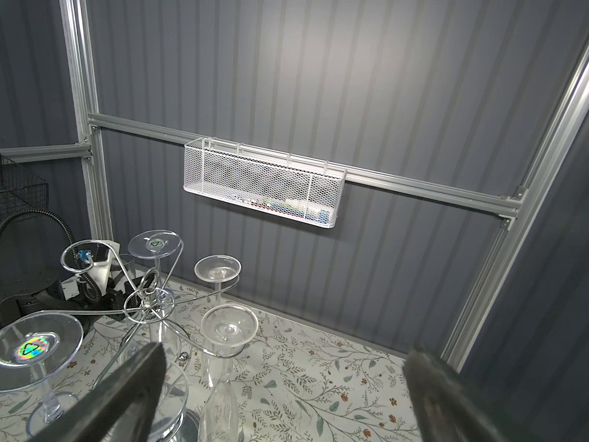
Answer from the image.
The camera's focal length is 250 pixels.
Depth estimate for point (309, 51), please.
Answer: 56.6 centimetres
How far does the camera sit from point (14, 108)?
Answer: 59.5 centimetres
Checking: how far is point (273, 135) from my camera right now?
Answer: 64.9 centimetres
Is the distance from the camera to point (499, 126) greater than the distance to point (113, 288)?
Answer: yes
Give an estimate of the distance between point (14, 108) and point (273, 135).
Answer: 66.0 centimetres
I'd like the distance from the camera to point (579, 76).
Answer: 46.7 centimetres
